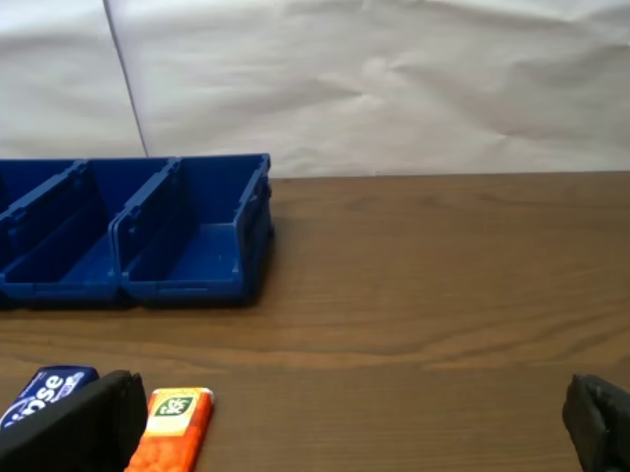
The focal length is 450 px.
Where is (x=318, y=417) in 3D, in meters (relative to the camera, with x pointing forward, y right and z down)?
(0.289, 0.003, 0.116)

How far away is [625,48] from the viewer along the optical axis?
0.47m

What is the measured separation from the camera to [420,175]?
1.990 feet

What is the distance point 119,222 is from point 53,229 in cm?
11.2

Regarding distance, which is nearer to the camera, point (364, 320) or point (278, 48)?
point (364, 320)

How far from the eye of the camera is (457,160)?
1.801 feet

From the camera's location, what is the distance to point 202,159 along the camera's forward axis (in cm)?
47.9

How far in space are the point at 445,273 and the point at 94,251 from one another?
0.35 metres

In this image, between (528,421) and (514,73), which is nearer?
(528,421)

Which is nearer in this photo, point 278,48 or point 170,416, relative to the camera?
point 170,416

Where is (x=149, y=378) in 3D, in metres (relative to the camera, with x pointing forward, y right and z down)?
(0.331, -0.115, 0.101)

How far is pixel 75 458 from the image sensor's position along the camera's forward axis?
0.08 m

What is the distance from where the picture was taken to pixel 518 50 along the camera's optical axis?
0.48 m

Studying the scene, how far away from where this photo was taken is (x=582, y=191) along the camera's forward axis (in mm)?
539

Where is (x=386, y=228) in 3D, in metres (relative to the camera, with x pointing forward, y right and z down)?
(0.493, 0.079, -0.008)

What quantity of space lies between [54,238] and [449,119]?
425mm

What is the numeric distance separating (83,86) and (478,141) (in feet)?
1.54

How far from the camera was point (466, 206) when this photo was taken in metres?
0.53

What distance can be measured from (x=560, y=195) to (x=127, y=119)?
1.755 ft

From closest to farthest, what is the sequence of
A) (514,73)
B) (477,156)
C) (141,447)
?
1. (141,447)
2. (514,73)
3. (477,156)

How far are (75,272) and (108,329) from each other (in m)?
0.10

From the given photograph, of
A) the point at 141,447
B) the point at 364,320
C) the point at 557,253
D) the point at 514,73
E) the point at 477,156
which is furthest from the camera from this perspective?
the point at 477,156

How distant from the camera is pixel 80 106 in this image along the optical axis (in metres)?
0.57
